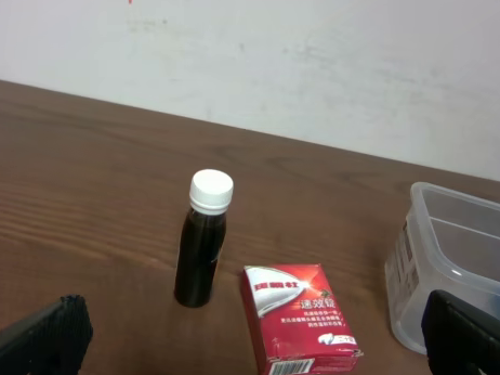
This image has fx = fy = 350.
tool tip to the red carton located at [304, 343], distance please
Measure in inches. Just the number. 6.6
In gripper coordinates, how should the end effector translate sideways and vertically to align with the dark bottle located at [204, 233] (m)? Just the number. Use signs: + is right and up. (-0.032, -0.069)
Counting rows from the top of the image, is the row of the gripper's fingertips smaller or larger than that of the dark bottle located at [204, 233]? larger
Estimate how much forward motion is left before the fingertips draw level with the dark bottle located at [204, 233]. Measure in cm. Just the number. 14.0
